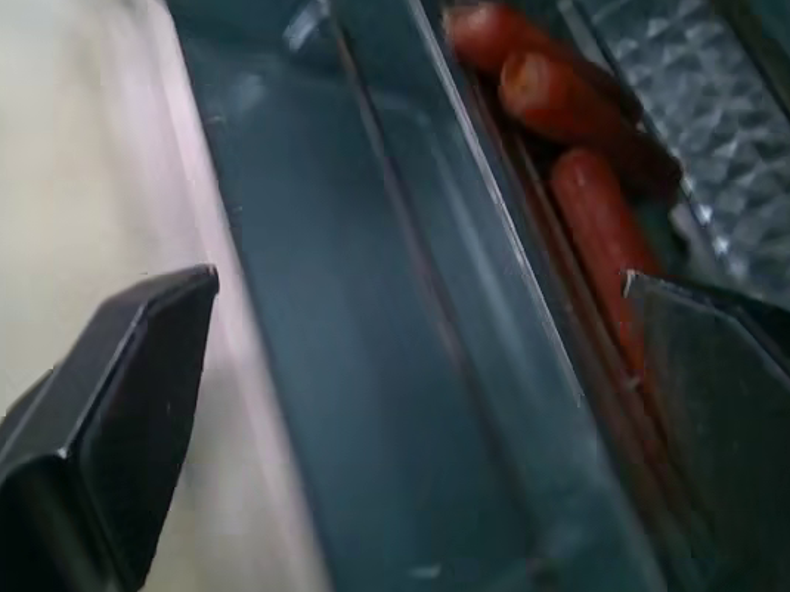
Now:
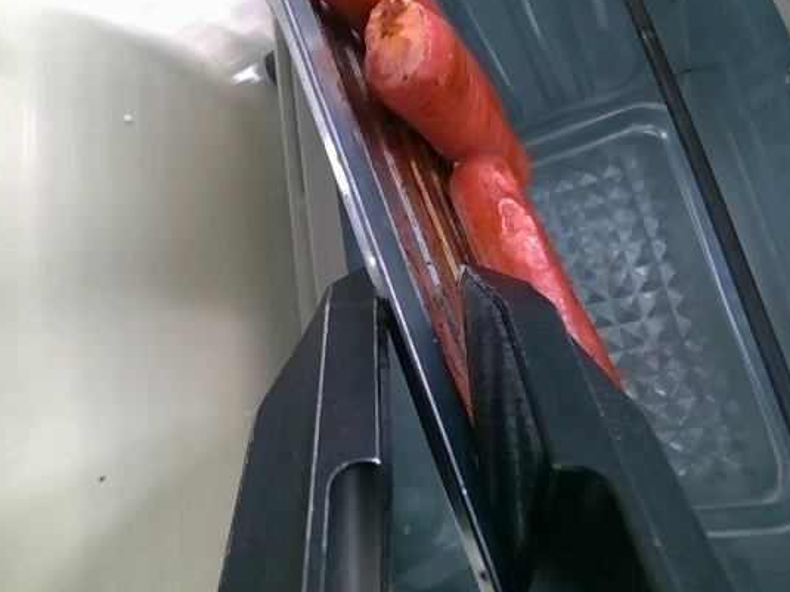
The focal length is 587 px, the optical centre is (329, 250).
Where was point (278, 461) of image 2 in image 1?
on the gripper
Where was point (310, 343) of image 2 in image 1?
on the gripper
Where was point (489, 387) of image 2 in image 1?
on the gripper
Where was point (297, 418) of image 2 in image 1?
on the gripper
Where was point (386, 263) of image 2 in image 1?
moved
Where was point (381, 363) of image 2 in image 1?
on the gripper
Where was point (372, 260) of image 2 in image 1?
moved
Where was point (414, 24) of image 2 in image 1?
moved
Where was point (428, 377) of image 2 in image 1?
on the gripper
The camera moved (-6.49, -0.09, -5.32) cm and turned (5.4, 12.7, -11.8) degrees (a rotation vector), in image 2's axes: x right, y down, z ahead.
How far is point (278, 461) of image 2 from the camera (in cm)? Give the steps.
In image 1: it moves with the camera, so can't triangulate
Estimated depth ≈ 6.2 cm
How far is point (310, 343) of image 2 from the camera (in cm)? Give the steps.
In image 1: it moves with the camera, so can't triangulate
Estimated depth ≈ 7.5 cm
